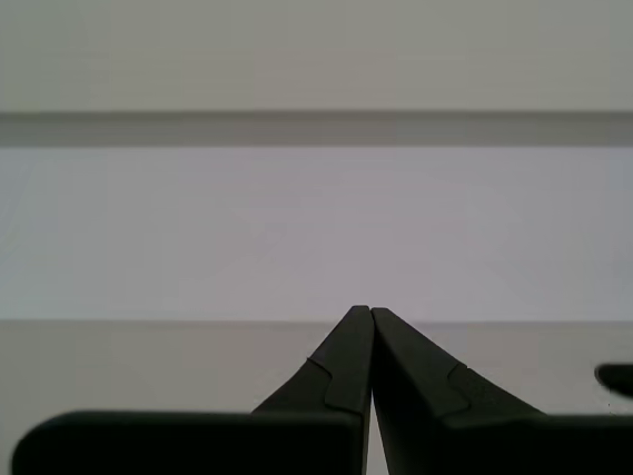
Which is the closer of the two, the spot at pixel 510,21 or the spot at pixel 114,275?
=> spot at pixel 510,21
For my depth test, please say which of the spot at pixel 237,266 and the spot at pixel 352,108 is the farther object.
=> spot at pixel 237,266
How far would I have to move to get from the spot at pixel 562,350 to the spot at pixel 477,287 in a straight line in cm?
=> 12.8
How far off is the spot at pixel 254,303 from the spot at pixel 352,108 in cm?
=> 29.8
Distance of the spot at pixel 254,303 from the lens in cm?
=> 60.9
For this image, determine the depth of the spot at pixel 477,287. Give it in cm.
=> 57.7
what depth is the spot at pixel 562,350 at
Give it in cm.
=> 52.9
